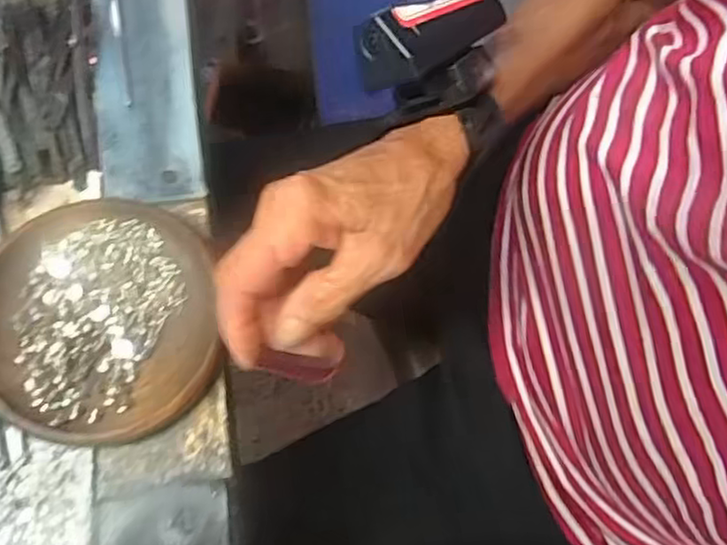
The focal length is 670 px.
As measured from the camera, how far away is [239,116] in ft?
3.647

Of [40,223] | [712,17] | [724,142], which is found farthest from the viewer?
[40,223]

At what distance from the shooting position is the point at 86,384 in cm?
29.8

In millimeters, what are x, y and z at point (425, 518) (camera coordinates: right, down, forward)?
(40, 162, 445)

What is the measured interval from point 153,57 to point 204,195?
0.089 meters

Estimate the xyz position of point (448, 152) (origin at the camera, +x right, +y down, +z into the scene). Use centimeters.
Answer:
(3.6, -5.1, 28.6)

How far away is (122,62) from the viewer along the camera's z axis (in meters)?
0.358

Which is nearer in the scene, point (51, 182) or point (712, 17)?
point (712, 17)

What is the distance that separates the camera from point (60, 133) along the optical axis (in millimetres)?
333

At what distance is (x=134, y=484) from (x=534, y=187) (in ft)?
0.770

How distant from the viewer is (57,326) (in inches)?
11.89

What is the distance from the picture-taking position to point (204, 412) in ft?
1.011

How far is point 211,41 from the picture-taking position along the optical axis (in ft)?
3.754

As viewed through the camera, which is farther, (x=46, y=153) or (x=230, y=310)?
(x=46, y=153)

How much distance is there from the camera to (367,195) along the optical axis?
0.266 metres

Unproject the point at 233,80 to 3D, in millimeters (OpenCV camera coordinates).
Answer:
(-207, -304, 1055)

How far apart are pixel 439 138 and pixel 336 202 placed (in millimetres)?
59

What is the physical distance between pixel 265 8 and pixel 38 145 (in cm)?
97.8

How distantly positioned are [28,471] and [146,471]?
0.052 m

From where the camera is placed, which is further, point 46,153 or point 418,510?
point 418,510

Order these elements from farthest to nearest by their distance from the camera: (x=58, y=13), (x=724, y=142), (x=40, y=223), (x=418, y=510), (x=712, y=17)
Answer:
(x=418, y=510) > (x=58, y=13) > (x=40, y=223) > (x=712, y=17) > (x=724, y=142)

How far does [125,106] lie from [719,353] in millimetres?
299

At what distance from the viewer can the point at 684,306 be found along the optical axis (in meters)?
0.275
